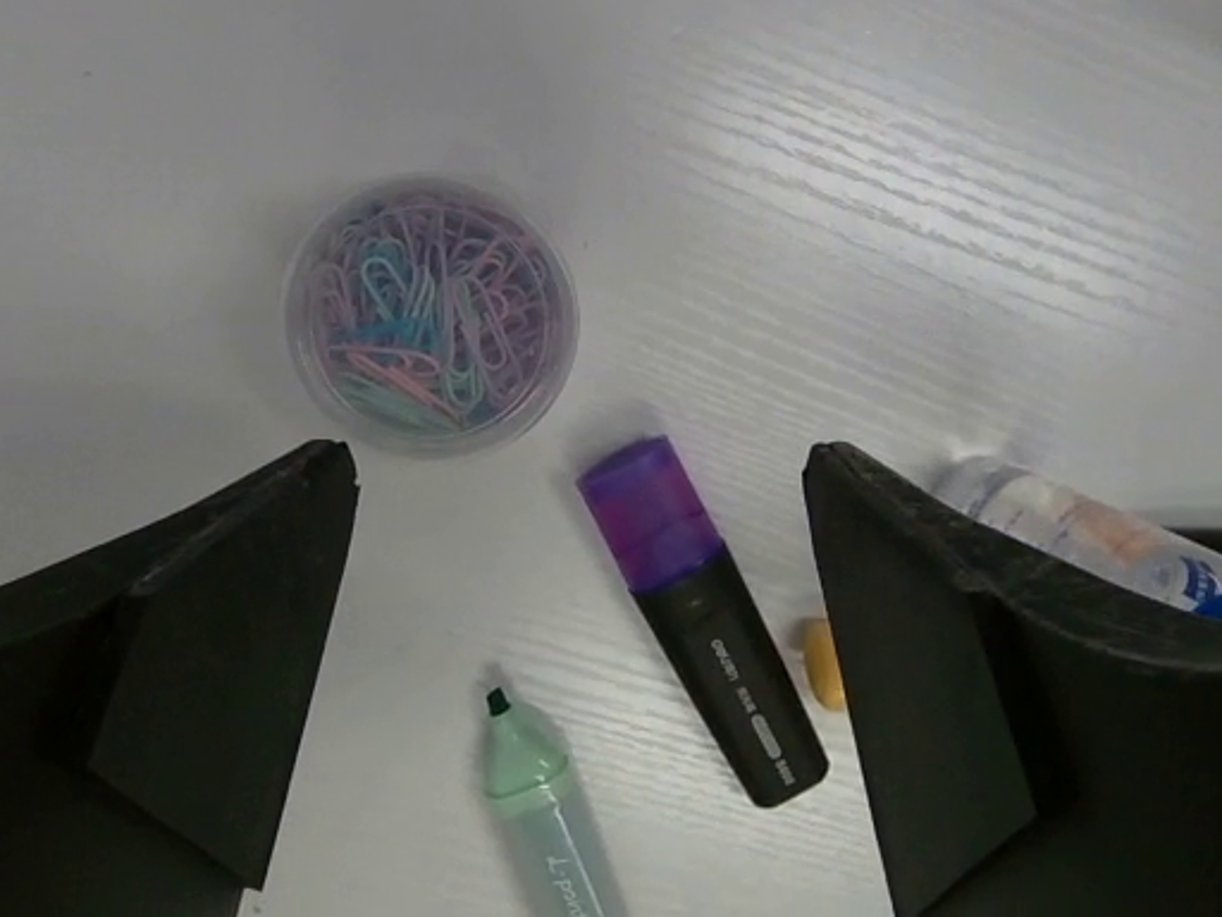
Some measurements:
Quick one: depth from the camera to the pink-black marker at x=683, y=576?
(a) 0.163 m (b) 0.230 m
b
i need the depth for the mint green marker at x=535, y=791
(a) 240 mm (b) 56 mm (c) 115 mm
a
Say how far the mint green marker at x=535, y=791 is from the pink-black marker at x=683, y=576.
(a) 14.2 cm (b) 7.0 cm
b
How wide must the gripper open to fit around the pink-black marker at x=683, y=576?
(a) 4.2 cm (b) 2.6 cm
b
